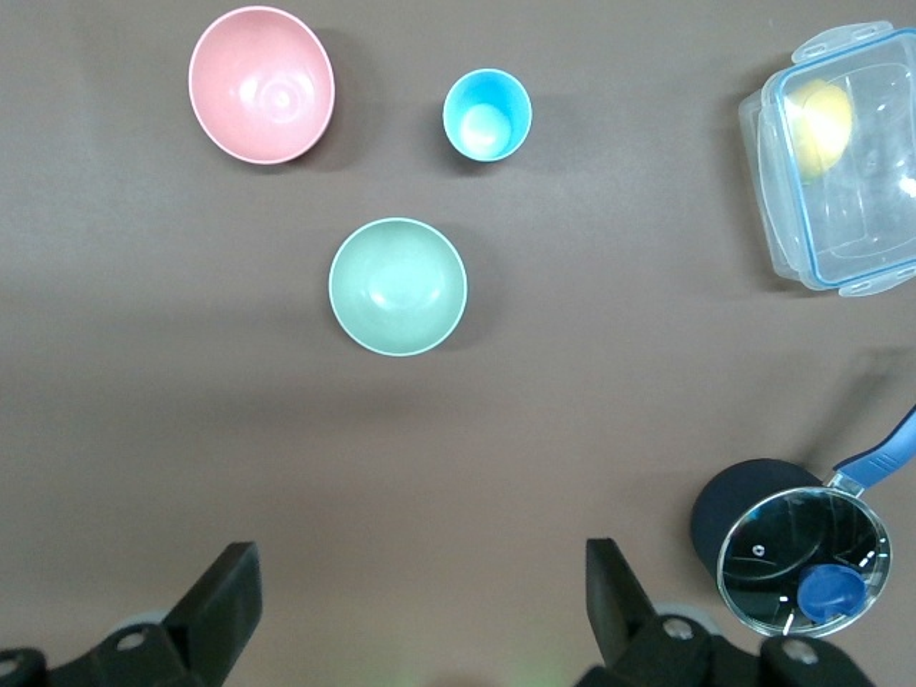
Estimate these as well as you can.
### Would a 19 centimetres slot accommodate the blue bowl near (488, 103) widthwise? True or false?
true

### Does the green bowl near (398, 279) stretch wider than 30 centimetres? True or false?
false

